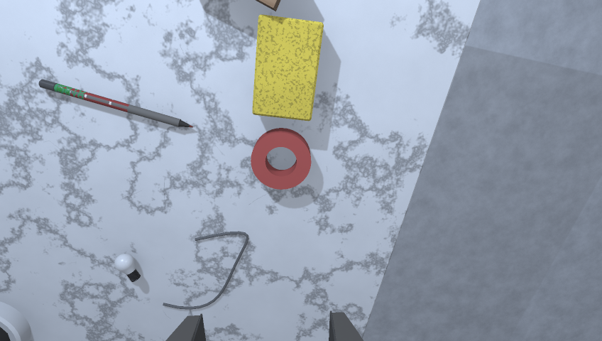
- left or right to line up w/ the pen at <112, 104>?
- I'd say left.
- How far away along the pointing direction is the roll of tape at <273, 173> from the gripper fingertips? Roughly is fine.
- That'd be 223 millimeters.
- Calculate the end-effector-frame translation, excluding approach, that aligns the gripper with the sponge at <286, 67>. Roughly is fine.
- 7 millimeters to the right and 82 millimeters up.
